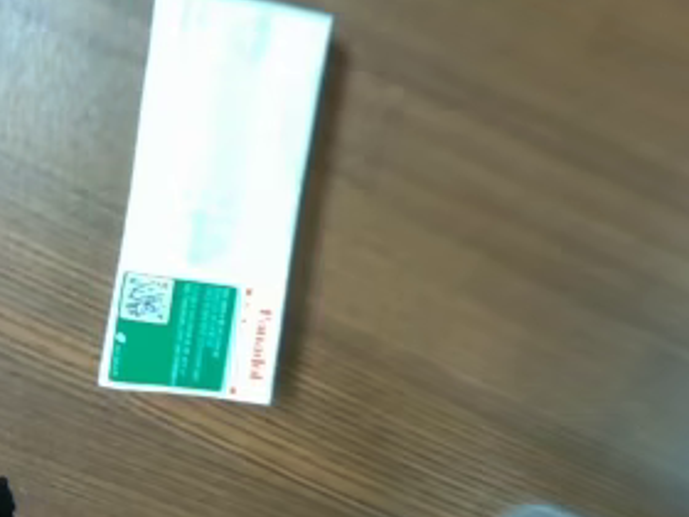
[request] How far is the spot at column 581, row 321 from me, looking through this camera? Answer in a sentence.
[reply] From where the picture was taken, the spot at column 581, row 321 is about 28.3 cm away.
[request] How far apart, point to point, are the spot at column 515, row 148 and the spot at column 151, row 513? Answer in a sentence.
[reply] The real-world distance between the spot at column 515, row 148 and the spot at column 151, row 513 is approximately 17.6 cm.
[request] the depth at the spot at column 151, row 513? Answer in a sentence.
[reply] The distance between the camera and the spot at column 151, row 513 comes out to 27.7 cm.
